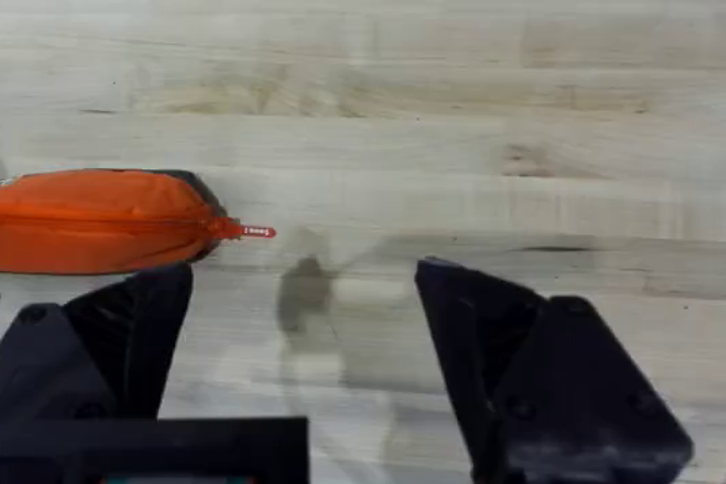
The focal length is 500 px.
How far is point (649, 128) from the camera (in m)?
0.396
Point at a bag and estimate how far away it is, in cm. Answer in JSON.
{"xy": [84, 221], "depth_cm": 34.0}
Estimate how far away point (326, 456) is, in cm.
40.1
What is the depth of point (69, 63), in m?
0.449
